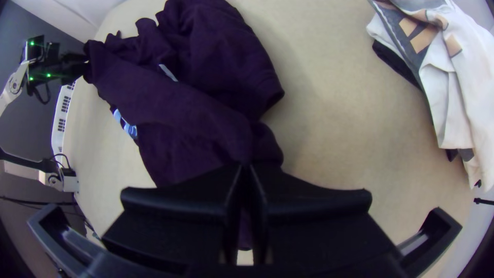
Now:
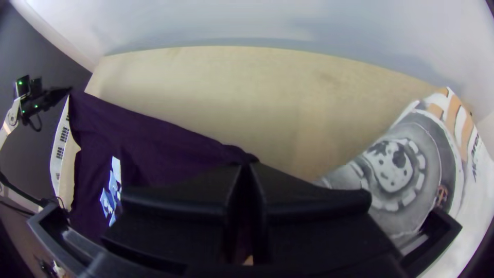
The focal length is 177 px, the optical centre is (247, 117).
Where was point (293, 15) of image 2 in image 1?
out of view
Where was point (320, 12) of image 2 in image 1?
out of view
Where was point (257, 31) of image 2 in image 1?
out of view
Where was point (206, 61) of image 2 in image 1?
out of view
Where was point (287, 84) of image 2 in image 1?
out of view
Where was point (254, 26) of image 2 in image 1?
out of view
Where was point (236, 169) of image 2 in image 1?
on the gripper
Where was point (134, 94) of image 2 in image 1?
hidden
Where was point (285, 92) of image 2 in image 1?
out of view
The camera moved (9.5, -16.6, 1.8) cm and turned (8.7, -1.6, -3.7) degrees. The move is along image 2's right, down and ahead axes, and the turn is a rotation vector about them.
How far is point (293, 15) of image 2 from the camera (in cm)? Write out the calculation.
Same point in image 1: out of view, so can't triangulate
Depth by eye ≈ 24.4 cm
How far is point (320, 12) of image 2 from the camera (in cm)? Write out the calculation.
Same point in image 1: out of view, so can't triangulate
Depth by eye ≈ 21.8 cm
